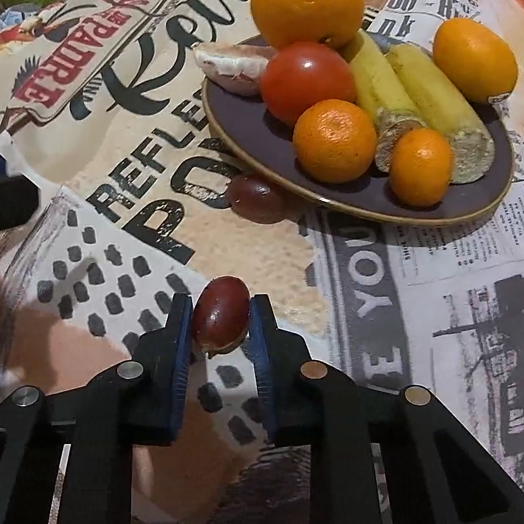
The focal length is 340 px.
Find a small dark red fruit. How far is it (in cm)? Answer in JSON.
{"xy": [219, 326], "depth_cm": 11.3}
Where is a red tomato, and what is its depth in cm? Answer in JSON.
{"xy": [304, 73], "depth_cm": 14.7}
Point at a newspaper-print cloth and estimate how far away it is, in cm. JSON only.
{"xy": [439, 316], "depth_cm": 11.6}
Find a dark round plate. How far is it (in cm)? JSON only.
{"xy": [243, 122], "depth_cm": 17.4}
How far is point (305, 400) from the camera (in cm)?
7.0
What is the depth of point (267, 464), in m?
0.094
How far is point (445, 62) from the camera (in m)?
0.158
